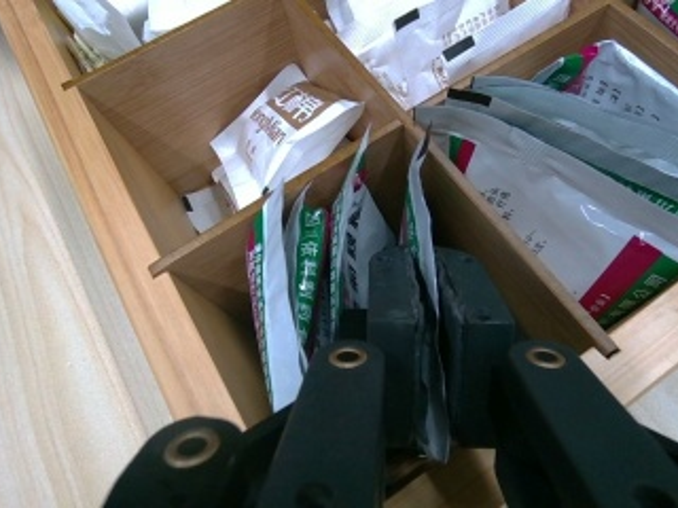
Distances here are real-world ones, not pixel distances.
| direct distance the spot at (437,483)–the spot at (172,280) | 7.1 cm |
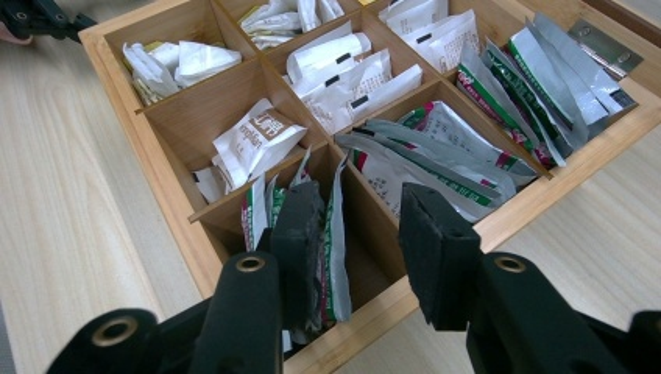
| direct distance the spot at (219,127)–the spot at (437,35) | 14.5 cm |
